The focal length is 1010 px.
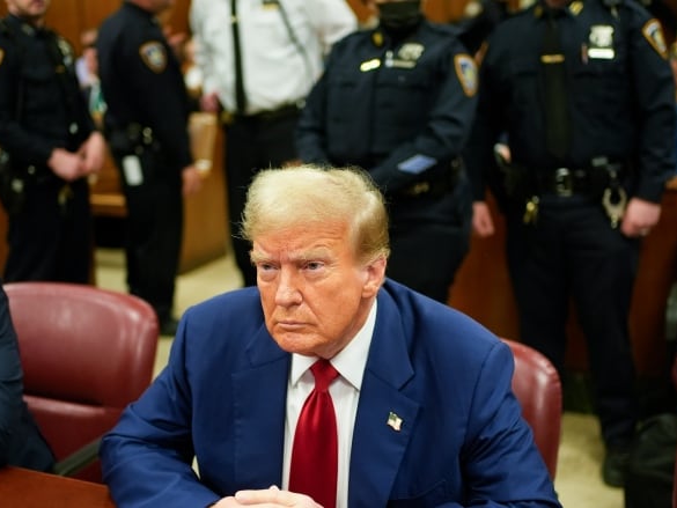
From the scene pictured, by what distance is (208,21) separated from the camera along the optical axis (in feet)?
14.9

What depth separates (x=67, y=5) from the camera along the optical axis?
10.6 m

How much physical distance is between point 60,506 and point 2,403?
361mm

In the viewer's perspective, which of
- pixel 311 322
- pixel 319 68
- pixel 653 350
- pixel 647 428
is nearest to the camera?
pixel 311 322

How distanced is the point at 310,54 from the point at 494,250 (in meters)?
1.23

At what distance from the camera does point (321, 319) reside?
5.01 ft

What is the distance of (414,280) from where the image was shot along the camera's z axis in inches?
130

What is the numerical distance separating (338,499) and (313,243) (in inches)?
16.2

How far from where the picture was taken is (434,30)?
10.6 ft

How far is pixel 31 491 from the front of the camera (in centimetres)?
159

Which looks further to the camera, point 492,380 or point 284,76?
point 284,76

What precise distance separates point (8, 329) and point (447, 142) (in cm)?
157

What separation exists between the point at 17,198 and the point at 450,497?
9.58ft

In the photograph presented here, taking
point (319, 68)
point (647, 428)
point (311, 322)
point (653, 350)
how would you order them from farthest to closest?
point (319, 68) → point (653, 350) → point (647, 428) → point (311, 322)

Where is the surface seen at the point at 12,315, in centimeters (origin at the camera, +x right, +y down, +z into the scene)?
(-73, 14, 226)

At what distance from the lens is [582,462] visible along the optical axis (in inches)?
134

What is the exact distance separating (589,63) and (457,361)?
6.18 ft

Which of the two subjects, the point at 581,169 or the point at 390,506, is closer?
the point at 390,506

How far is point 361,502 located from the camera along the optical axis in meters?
1.54

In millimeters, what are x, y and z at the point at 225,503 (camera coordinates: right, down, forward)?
(-168, 371, 1504)

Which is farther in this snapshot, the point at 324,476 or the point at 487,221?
the point at 487,221

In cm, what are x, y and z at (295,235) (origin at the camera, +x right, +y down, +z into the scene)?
(-6, -3, 149)

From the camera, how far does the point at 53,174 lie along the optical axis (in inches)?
159
